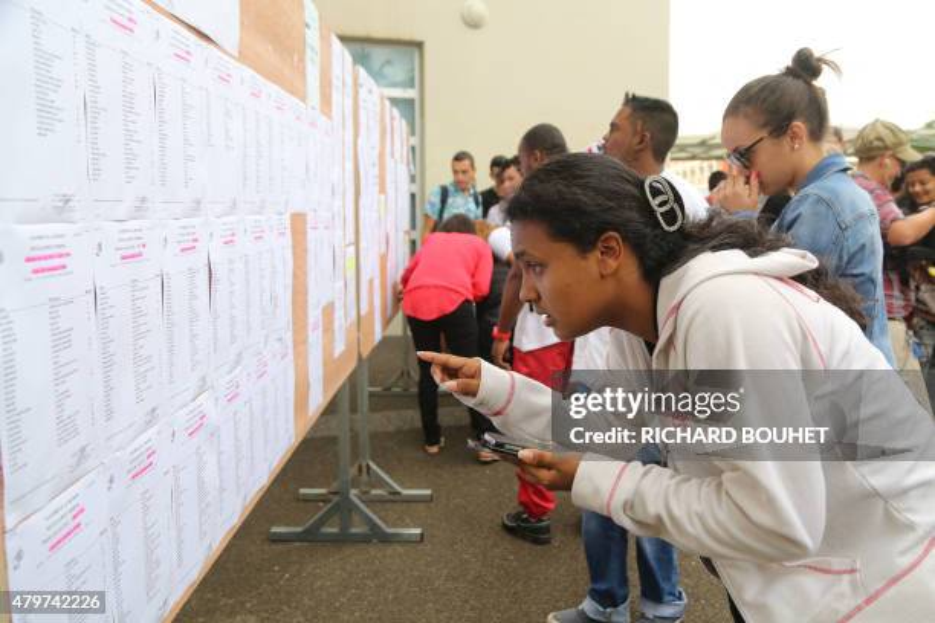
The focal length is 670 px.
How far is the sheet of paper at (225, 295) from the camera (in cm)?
123.8
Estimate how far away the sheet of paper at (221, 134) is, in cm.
120.3
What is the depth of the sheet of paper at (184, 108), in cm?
102.0
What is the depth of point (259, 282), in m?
1.42
